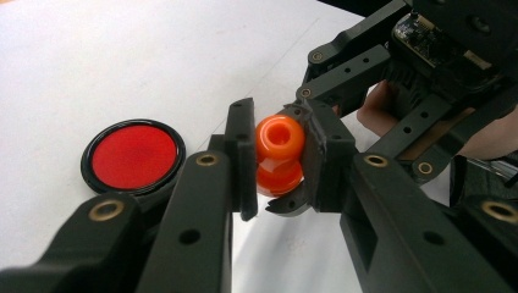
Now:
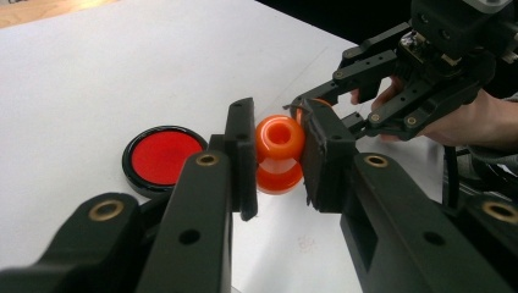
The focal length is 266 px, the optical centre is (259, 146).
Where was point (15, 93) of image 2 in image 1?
out of view
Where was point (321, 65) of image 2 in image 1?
[313, 39]
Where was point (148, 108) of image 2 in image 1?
[115, 100]
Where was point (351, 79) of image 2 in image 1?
moved
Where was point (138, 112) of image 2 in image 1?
[104, 106]
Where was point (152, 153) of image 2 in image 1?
[115, 152]
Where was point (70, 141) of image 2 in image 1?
[24, 143]
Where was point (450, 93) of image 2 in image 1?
moved
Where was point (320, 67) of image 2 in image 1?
[311, 41]
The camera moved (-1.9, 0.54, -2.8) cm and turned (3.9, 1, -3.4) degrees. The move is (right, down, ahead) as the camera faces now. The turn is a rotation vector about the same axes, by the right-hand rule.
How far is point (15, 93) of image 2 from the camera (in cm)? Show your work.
In image 1: out of view, so can't triangulate
Depth ≈ 23.7 cm
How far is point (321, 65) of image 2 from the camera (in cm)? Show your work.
In image 1: (313, 39)
Lens distortion: small
Without the rotation = (313, 39) rotated by (-3.9, -1, 3.4) degrees = (312, 63)
Disparity in x = 312 - 321 = -9 px, too small to triangulate
Depth ≈ 39.3 cm
